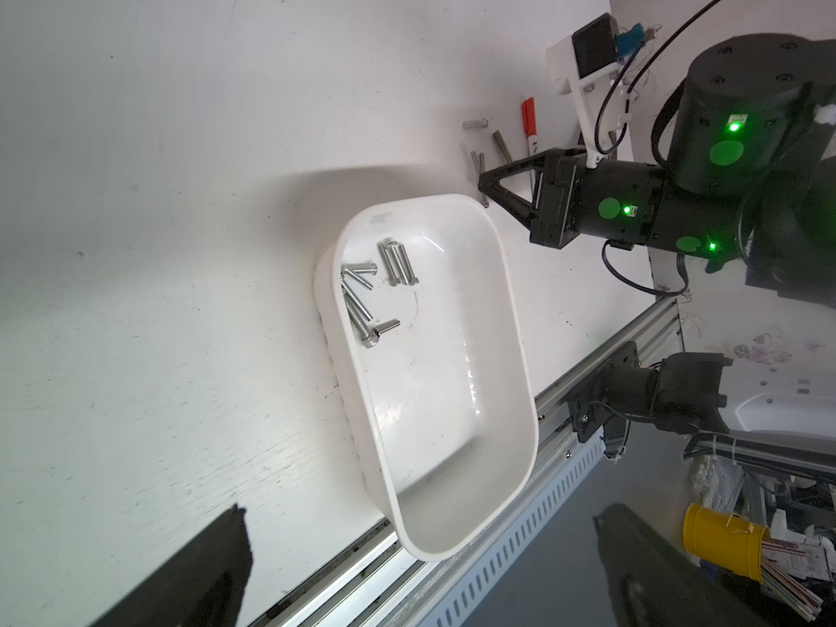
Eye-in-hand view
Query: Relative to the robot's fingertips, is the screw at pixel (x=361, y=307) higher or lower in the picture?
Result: Higher
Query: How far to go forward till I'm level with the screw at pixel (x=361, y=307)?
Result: About 20.2 cm
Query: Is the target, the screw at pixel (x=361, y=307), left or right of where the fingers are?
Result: Left
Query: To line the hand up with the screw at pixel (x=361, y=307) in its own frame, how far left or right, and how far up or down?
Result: Left 5.5 cm, down 3.7 cm
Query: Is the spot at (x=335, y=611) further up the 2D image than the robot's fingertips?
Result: No
